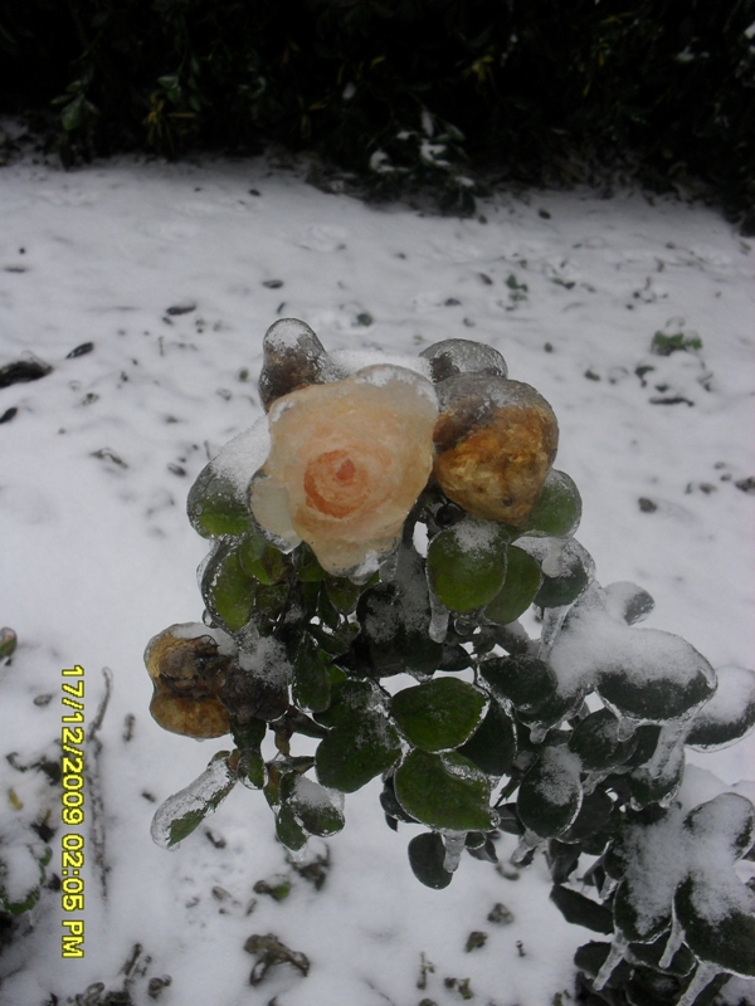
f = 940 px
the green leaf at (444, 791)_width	29mm.
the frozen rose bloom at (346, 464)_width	65mm.
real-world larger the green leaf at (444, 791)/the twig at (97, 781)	The twig.
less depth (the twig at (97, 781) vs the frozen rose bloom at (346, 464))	The frozen rose bloom.
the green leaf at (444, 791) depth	357mm.
